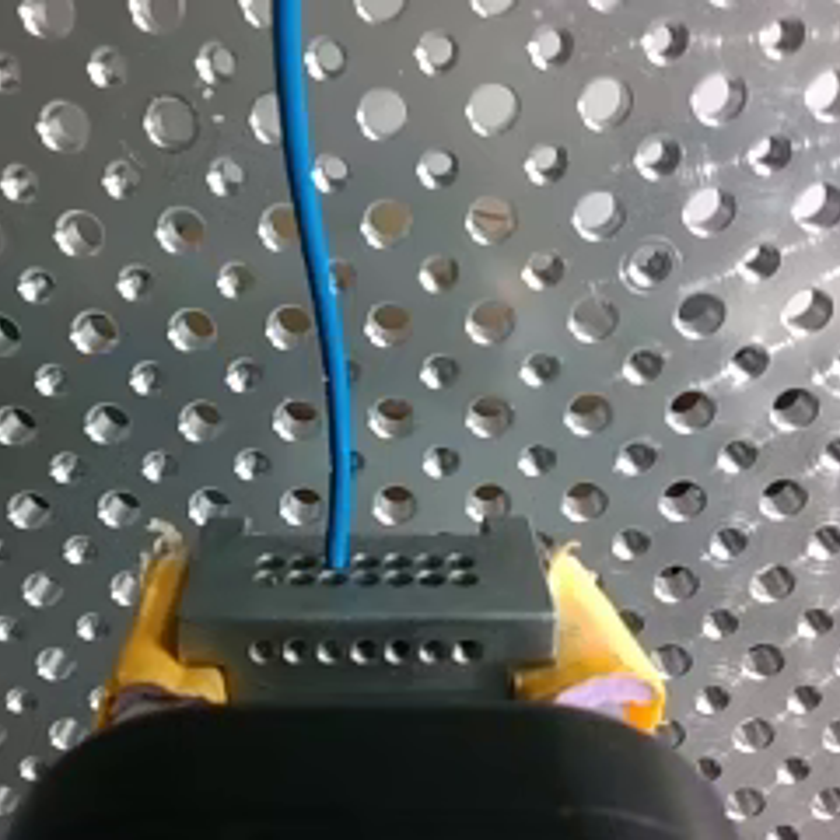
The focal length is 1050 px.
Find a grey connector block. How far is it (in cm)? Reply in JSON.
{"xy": [411, 628], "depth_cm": 12.1}
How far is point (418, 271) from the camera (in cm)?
20.6
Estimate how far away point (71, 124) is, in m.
0.20
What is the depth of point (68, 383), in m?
0.22
